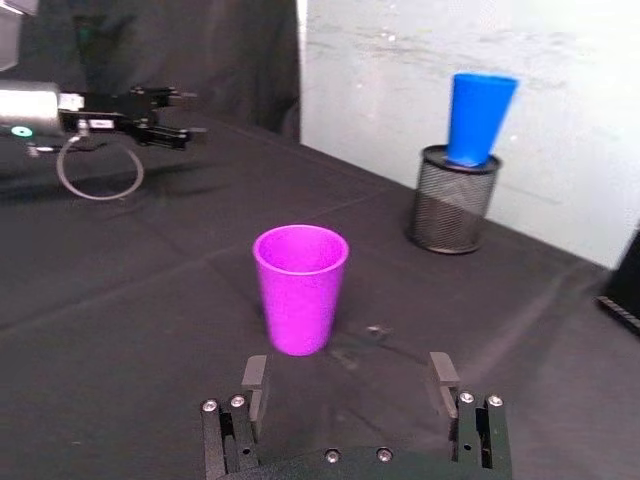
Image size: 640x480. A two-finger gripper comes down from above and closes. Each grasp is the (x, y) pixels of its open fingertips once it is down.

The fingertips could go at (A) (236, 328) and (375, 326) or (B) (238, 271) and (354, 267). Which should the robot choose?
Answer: B

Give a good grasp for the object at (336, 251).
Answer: [[240, 277], [358, 281]]

